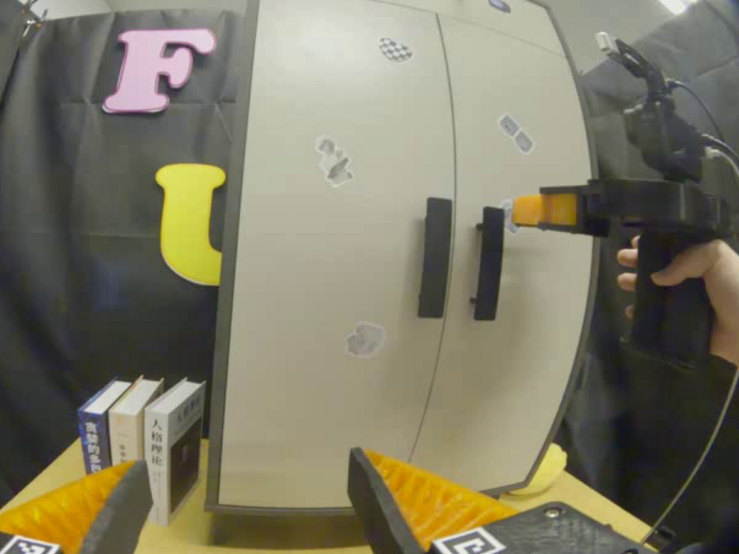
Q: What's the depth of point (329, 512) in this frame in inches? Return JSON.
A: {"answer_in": 19.9}
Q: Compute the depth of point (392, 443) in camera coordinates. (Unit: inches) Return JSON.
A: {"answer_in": 20.2}
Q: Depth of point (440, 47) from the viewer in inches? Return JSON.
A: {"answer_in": 19.0}
